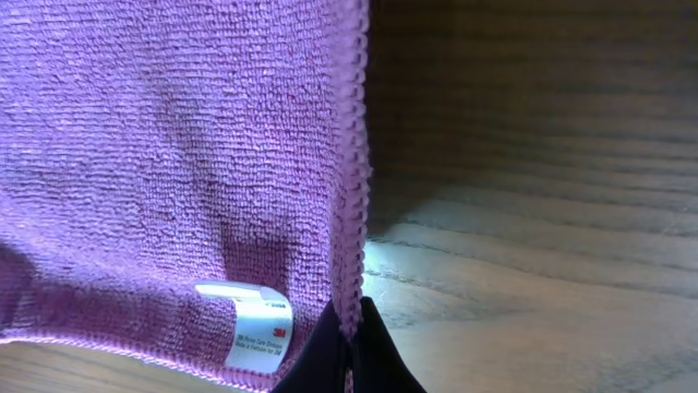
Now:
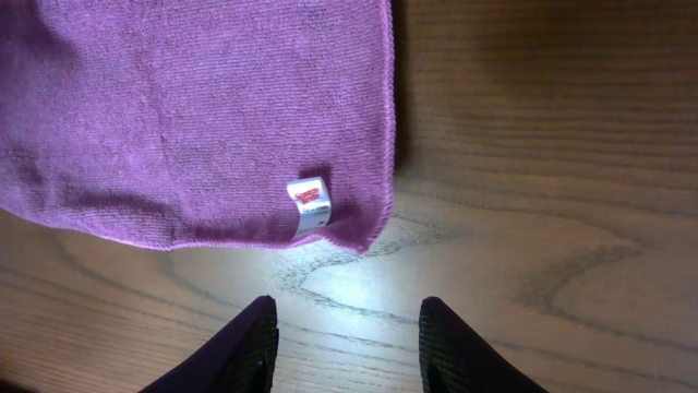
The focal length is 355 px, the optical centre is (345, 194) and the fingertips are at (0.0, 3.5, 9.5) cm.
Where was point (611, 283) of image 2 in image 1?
out of view
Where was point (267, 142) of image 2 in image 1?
[164, 173]
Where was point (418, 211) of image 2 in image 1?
[446, 276]
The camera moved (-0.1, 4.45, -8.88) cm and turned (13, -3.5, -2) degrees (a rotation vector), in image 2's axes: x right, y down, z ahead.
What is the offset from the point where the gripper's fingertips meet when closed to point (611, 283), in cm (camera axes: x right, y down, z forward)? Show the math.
In image 1: out of view, so can't triangulate
Depth: about 18.0 cm
Right of the camera = (x - centre x) * depth / focal length = (611 - 345) * 18.0 / 355 = 13.5 cm
Down from the camera = (y - centre y) * depth / focal length = (283 - 194) * 18.0 / 355 = 4.5 cm
Offset = (right, down, depth) - fingertips = (13.5, 4.5, 18.0) - (0.0, 3.5, 9.5) = (13.5, 1.0, 8.5) cm
Would closing now pinch that exact spot? no
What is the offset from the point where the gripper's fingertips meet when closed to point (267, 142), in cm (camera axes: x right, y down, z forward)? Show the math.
In image 1: (164, 173)
Lens distortion: small
Without the rotation = (164, 173) rotated by (-13, 3.5, 2) degrees = (188, 248)
Disparity in y = 248 - 142 = 106 px
Pixels from centre = 248 - 194 = 54 px
Depth = (focal length * move down - pixels from centre * move ahead) / disparity = (355 * 4.45 - 54 * (-8.88)) / 106 = (1579.75 - (-479.52)) / 106 = 2059.27 / 106 = 19.4 cm
Right of the camera = (x - centre x) * depth / focal length = (267 - 345) * 19.4 / 355 = -4.3 cm
Down from the camera = (y - centre y) * depth / focal length = (142 - 194) * 19.4 / 355 = -2.8 cm
Offset = (right, down, depth) - fingertips = (-4.3, -2.8, 19.4) - (0.0, 3.5, 9.5) = (-4.3, -6.3, 9.9) cm
Would closing now pinch that exact spot? no
